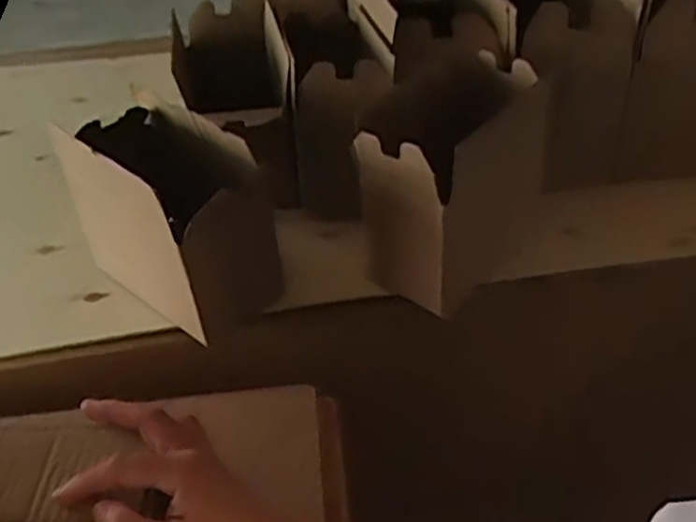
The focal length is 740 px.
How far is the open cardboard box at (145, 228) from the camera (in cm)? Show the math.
Opposite edges: (49, 123), (204, 345)
Actual span ≈ 26.4 cm
Apparent span = √((204 − 49)² + (345 − 123)²) = 271 px
Distance from the camera = focal length × actual span / apparent span = 740 × 26.4 / 271 = 72.1 cm
